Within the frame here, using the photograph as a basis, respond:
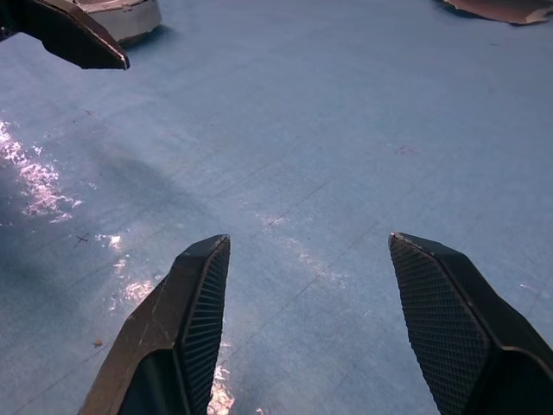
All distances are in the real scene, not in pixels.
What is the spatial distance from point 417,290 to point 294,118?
0.205 m

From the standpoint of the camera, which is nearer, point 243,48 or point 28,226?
point 28,226

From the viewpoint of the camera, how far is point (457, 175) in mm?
211

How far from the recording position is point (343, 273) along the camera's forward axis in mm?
165

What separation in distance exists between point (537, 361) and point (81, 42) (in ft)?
0.670

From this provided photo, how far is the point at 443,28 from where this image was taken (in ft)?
1.292

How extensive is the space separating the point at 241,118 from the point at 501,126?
0.634 ft

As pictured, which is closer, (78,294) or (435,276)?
(435,276)

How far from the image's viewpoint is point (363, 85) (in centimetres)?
30.6

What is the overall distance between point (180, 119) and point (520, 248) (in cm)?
24.3

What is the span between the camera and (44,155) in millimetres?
246

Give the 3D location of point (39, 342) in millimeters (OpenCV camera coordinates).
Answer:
(-98, 57, 144)

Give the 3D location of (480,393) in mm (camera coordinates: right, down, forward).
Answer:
(39, 35, 63)

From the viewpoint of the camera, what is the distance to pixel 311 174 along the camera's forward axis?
0.219 metres

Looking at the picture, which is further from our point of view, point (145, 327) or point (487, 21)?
point (487, 21)

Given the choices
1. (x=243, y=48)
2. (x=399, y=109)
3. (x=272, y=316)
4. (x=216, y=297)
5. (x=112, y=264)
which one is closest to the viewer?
(x=216, y=297)

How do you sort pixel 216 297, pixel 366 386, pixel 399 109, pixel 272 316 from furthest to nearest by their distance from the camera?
pixel 399 109 > pixel 272 316 > pixel 366 386 > pixel 216 297

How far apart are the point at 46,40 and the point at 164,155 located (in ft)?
0.300

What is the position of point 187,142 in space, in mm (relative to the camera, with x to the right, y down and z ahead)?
(-62, -47, 251)

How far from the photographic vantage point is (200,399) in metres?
0.072

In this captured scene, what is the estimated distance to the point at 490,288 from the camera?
0.230 feet

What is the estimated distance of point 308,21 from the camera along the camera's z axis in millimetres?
433

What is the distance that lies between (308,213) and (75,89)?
27.2cm
